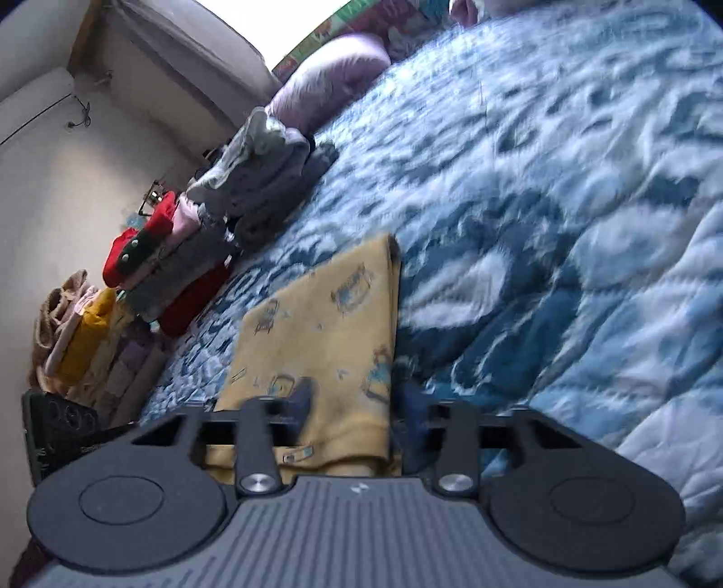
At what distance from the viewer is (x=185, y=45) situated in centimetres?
133.2

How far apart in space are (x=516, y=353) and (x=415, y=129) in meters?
0.35

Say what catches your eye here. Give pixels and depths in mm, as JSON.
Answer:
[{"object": "lilac pillow", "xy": [335, 73], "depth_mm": 1054}, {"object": "bedspread", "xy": [542, 204], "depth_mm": 158}]

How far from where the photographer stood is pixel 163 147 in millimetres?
1915

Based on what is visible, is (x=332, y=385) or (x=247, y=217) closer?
(x=332, y=385)

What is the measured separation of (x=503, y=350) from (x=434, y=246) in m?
0.09

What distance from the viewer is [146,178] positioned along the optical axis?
5.871 ft

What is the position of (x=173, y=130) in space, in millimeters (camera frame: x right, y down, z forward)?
(-1293, -1229, 1876)

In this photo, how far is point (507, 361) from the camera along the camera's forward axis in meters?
0.13

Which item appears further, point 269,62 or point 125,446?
point 269,62

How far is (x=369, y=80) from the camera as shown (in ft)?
3.53

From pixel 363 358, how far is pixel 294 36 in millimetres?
1948

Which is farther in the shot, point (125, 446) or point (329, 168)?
point (329, 168)

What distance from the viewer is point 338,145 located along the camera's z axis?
65.7 centimetres

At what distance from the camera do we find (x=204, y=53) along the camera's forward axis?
138.4cm

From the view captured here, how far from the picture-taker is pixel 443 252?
7.80 inches

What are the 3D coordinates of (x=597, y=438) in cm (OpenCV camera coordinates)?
(7.9, 4.4, 8.4)

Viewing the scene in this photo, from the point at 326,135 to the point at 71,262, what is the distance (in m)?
1.57
